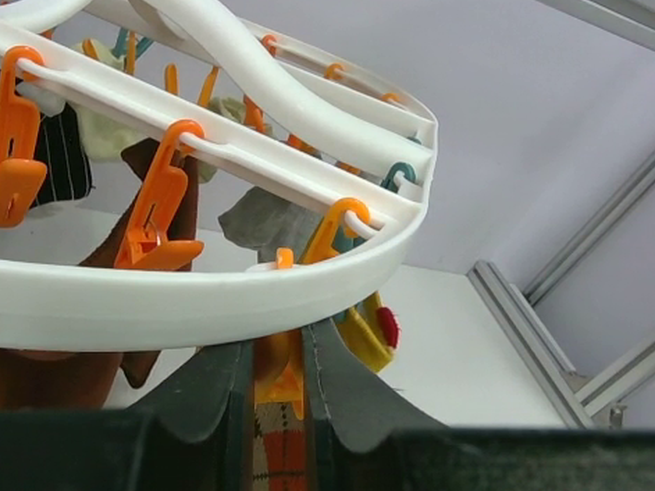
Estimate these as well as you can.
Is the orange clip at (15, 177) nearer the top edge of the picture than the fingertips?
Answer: Yes.
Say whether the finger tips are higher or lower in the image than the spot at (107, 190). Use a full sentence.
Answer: In the image, the finger tips appear lower than the spot at (107, 190).
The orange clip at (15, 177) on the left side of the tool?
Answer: yes
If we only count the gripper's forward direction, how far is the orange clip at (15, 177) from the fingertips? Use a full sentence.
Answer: Along the gripper's pointing direction, the orange clip at (15, 177) lies ahead of the fingertips by 6.1 cm.
